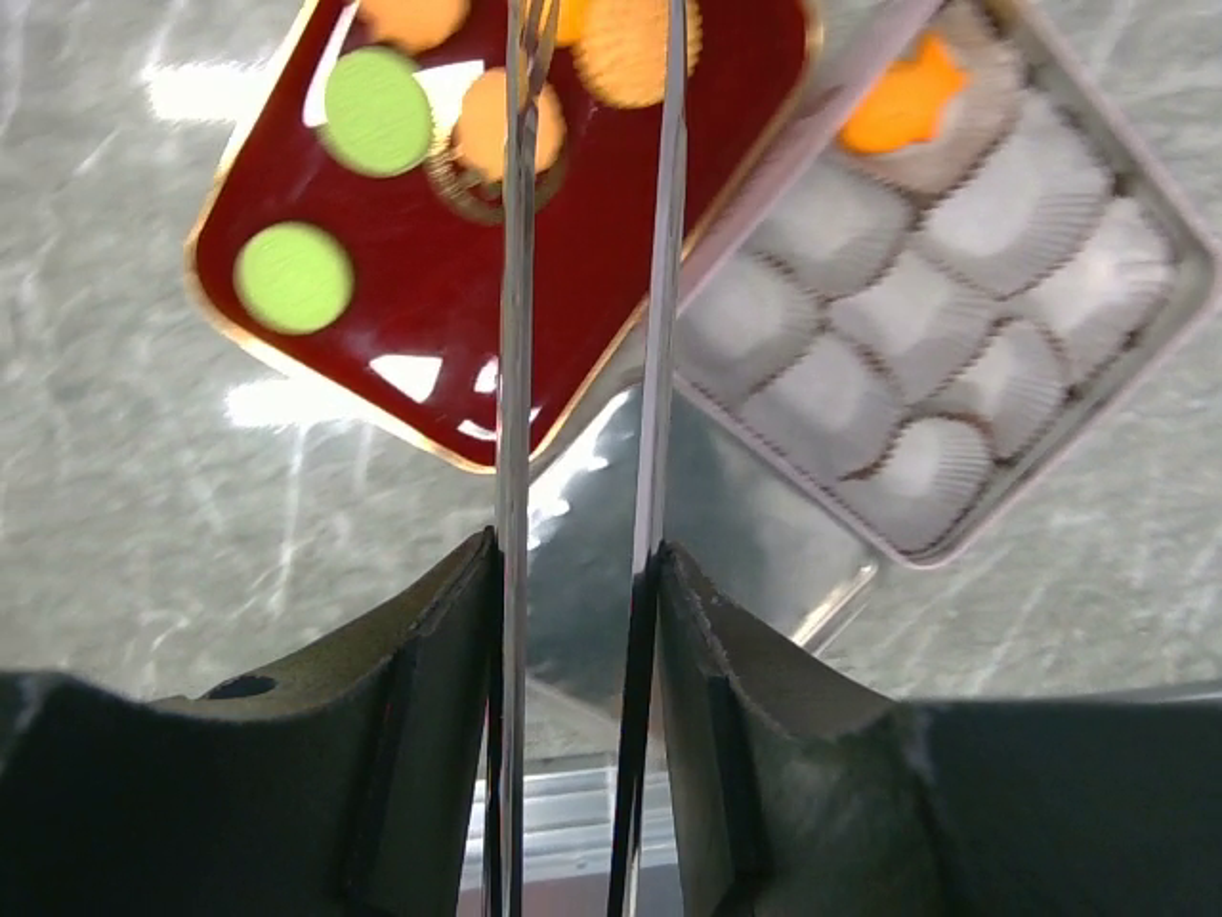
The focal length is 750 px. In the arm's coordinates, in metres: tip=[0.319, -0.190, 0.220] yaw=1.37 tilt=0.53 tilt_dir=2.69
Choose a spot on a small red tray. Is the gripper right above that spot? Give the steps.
Small red tray: at (426, 262)
Spot straight below the gripper: (535, 341)
Error right in the picture ≈ -0.045 m
Error up in the picture ≈ 0.035 m
Picture right, in the arm's axes = (cos(yaw), sin(yaw)) = (cos(1.37), sin(1.37)) = (0.199, 0.980)
Picture up, in the arm's axes = (-sin(yaw), cos(yaw)) = (-0.980, 0.199)
Move = error right × picture right + error up × picture up = -0.045 × (0.199, 0.980) + 0.035 × (-0.980, 0.199) = (-0.043, -0.037) m
Target = tip + move = (0.319, -0.190) + (-0.043, -0.037) = (0.276, -0.227) m
Distance to move = √((-0.043)² + (-0.037)²) = 0.057 m
Lined up (within 0.02 m)? 0.057 ≥ 0.02, so no
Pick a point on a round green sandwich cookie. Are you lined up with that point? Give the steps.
Round green sandwich cookie: at (291, 272)
Spot straight below the gripper: (535, 341)
Error right in the picture ≈ -0.101 m
Error up in the picture ≈ 0.033 m
Picture right, in the arm's axes = (cos(yaw), sin(yaw)) = (cos(1.37), sin(1.37)) = (0.199, 0.980)
Picture up, in the arm's axes = (-sin(yaw), cos(yaw)) = (-0.980, 0.199)
Move = error right × picture right + error up × picture up = -0.101 × (0.199, 0.980) + 0.033 × (-0.980, 0.199) = (-0.052, -0.092) m
Target = tip + move = (0.319, -0.190) + (-0.052, -0.092) = (0.267, -0.282) m
Distance to move = √((-0.052)² + (-0.092)²) = 0.106 m
Lined up (within 0.02 m)? 0.106 ≥ 0.02, so no
